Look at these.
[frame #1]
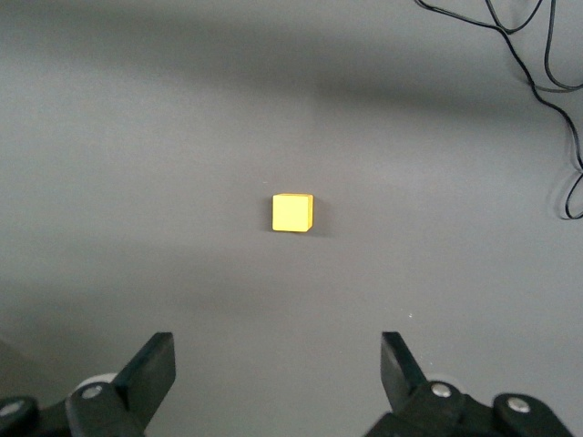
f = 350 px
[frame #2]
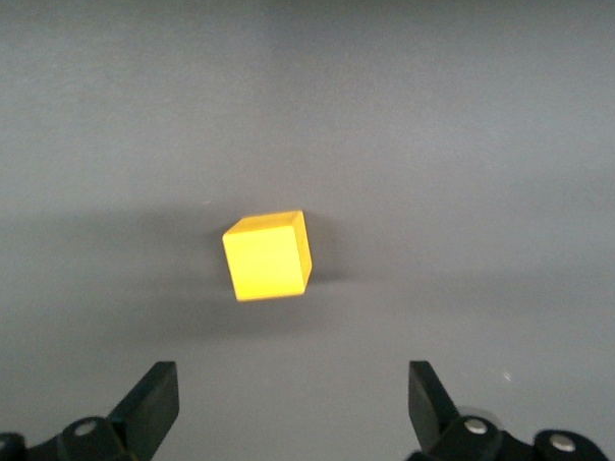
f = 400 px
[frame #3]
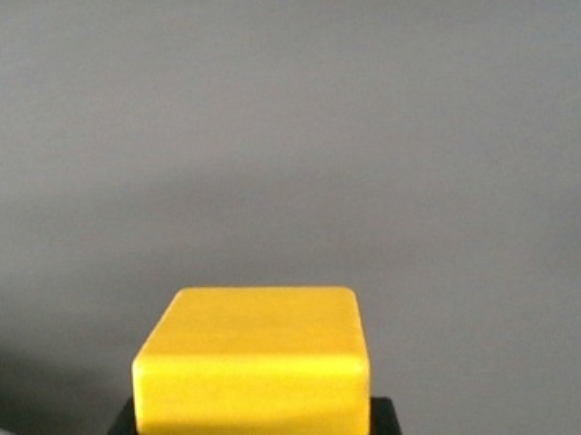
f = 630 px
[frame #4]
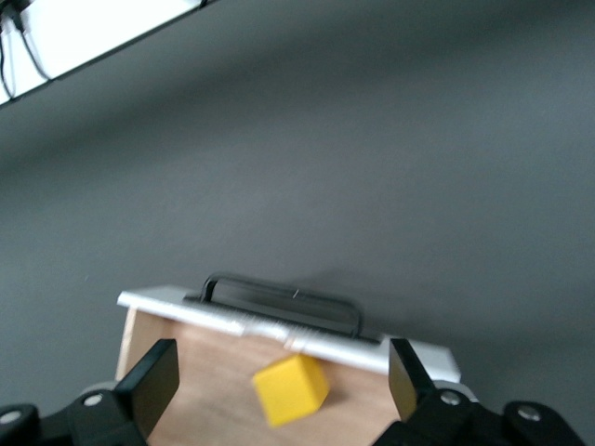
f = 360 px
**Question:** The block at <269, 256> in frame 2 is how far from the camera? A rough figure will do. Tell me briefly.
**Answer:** 10in, roughly.

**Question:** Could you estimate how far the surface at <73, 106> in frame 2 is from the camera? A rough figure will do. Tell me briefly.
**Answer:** 11in.

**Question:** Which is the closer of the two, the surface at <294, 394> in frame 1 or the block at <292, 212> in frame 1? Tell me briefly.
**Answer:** The block at <292, 212> in frame 1, I think.

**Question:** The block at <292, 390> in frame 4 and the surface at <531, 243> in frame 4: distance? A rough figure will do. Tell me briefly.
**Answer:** Estimated: 12in.

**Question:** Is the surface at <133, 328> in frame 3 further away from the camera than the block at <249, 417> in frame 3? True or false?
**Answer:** True

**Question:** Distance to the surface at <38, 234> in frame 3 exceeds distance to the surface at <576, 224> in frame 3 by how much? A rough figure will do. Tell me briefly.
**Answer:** 4in more distance.

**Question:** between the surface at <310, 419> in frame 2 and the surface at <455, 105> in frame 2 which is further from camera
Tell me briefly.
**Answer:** Probably the surface at <310, 419> in frame 2.

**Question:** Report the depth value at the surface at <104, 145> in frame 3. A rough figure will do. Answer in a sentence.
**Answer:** I'd estimate 18in.

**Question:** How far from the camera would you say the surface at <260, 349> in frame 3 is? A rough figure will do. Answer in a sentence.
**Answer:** The depth is 5in.

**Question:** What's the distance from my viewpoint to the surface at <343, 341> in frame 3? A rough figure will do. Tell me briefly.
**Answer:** 6in from the camera.

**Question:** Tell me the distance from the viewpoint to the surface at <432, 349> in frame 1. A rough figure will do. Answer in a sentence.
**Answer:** The surface at <432, 349> in frame 1 sits about 22in away.

